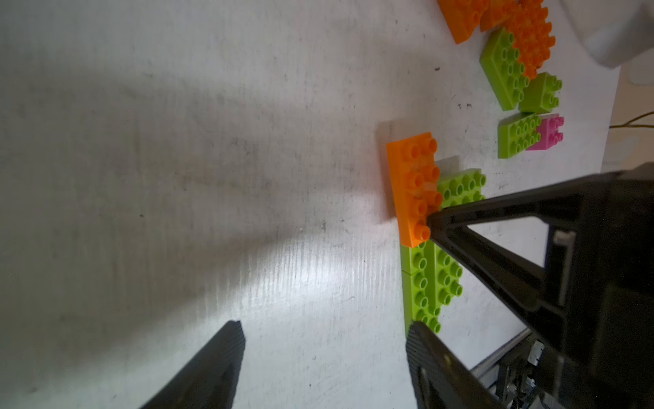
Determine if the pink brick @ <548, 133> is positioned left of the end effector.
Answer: no
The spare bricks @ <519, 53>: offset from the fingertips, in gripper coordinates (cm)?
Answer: right 17.7 cm, up 10.9 cm and forward 18.1 cm
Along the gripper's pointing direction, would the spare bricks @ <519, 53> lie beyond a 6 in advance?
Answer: yes
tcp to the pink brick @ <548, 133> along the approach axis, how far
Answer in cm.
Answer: 18.9 cm
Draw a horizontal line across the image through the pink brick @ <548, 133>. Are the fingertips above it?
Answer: no
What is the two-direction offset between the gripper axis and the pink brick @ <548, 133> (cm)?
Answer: right 24.1 cm and up 4.1 cm
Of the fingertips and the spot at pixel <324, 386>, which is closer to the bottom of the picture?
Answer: the spot at pixel <324, 386>
